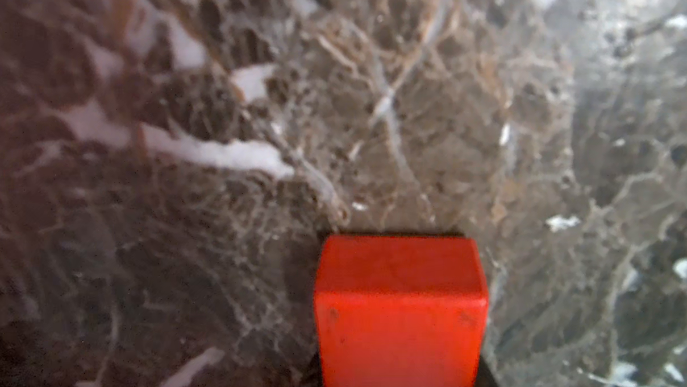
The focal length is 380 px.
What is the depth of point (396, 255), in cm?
7.0
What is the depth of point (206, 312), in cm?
8.8
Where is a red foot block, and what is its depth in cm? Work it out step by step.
Location: (402, 289)
Edges: (321, 355), (478, 357)
Span in the image = sqrt((478 - 321)^2 + (357 - 355)^2) = 157 px
True span ≈ 2.8 cm
Distance from the camera = focal length * true span / span in the image = 380 * 2.8 / 157 = 6.8 cm
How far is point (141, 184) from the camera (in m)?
0.072
